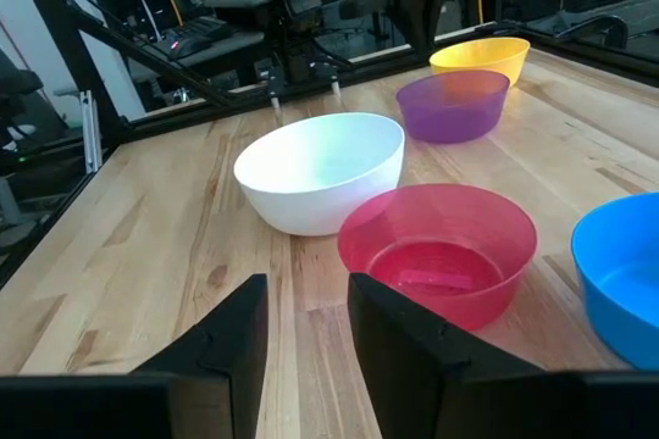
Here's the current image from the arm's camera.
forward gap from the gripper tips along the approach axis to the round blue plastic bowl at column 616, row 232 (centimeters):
12.2
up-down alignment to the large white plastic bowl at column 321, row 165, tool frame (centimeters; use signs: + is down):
3.9
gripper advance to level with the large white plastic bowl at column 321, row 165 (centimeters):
32.9
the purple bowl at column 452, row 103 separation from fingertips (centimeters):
40.8
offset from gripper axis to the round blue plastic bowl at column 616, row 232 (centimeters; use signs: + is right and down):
19.4, 3.3
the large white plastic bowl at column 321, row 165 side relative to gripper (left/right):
right
